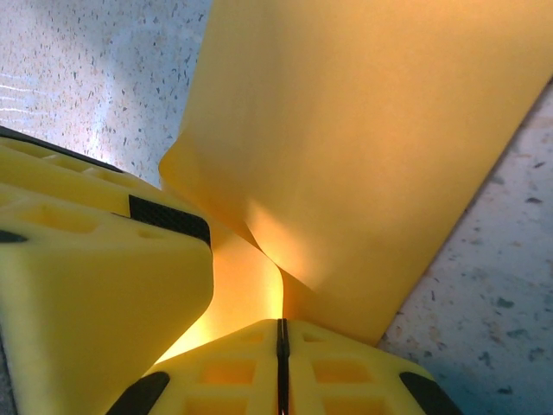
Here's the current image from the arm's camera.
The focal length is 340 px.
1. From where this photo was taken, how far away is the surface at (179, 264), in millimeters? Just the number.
66
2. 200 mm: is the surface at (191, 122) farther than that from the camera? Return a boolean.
False
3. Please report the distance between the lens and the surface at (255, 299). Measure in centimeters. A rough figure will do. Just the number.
10
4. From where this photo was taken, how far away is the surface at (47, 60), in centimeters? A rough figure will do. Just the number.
22
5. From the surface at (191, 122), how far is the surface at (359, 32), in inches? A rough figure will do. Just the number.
3
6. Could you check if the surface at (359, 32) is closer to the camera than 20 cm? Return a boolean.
True
